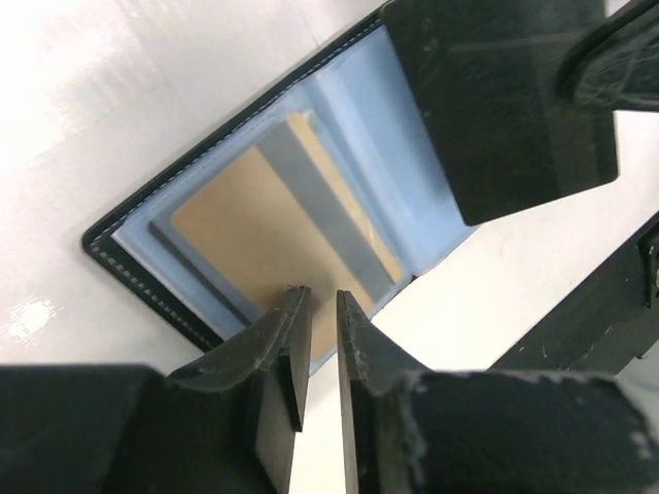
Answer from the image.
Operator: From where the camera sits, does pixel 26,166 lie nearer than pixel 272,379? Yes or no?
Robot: no
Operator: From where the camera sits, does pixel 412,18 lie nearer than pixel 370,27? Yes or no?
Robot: yes
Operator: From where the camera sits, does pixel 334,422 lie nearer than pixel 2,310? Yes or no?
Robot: no
